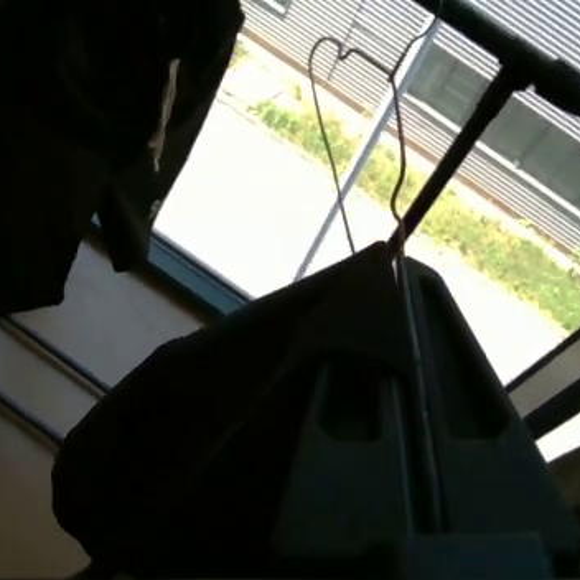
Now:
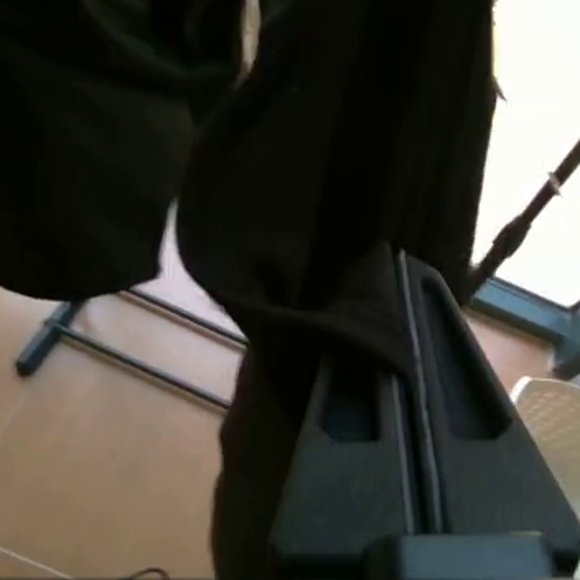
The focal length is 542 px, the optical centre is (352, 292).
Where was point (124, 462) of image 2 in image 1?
out of view
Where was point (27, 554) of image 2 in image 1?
out of view
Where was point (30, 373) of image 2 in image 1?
out of view
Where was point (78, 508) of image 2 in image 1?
out of view
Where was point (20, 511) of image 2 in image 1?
out of view
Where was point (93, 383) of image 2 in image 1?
out of view
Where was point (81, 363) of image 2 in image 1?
out of view
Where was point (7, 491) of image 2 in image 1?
out of view
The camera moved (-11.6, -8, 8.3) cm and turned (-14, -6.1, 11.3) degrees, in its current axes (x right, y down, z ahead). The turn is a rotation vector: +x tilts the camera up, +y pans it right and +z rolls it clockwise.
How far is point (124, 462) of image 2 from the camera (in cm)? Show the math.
In image 1: out of view, so can't triangulate
Depth by eye ≈ 105.7 cm
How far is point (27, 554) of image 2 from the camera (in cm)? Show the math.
In image 1: out of view, so can't triangulate
Depth by eye ≈ 94.6 cm
